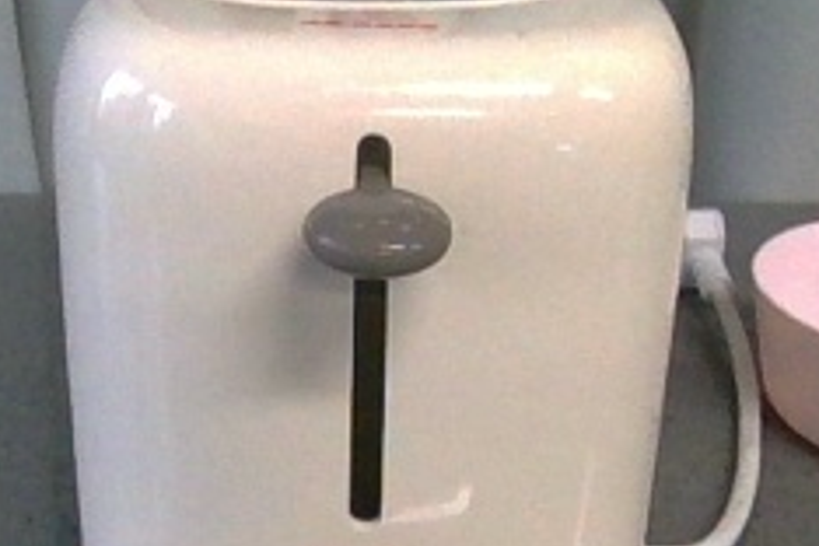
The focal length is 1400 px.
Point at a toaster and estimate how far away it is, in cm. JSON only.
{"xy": [372, 215], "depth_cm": 22.4}
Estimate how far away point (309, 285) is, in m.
0.246
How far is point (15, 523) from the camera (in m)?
0.399
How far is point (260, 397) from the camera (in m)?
0.258
